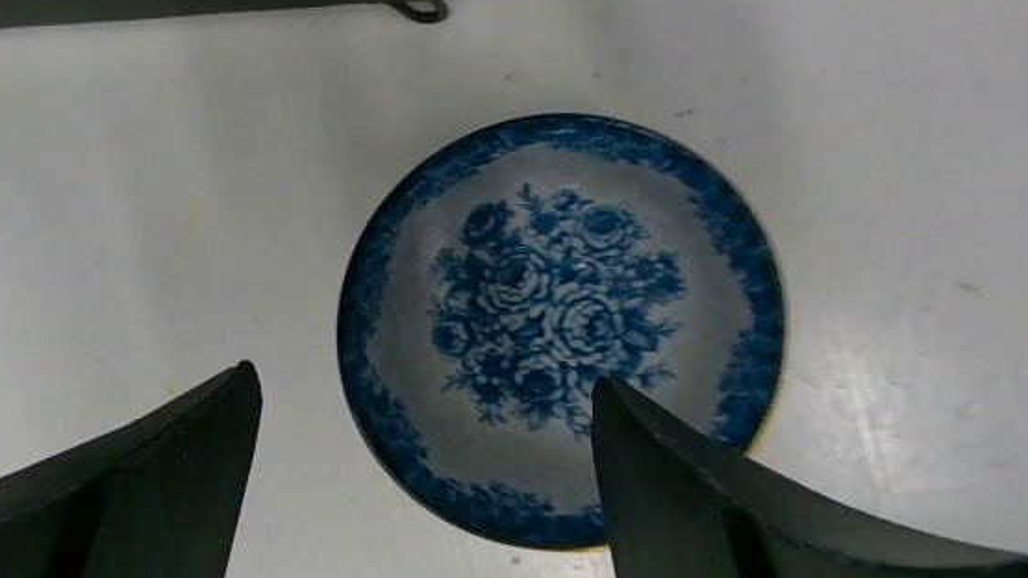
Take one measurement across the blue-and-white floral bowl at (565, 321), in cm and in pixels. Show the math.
Physical span ≈ 11.8 cm
Edge pixels: (369, 447), (741, 201)
Apparent span = √((741 − 369)² + (447 − 201)²) = 446 px
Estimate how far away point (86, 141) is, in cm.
29.6
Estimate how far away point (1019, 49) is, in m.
0.231
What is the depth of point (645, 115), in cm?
25.4
